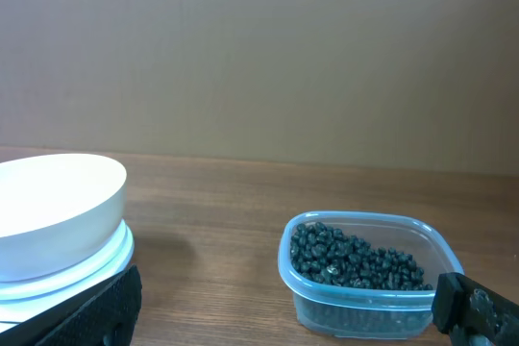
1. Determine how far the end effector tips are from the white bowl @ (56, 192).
approx. 0.392 meters
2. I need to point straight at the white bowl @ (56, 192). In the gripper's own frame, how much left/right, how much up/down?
0.283 meters left / 0.103 meters down
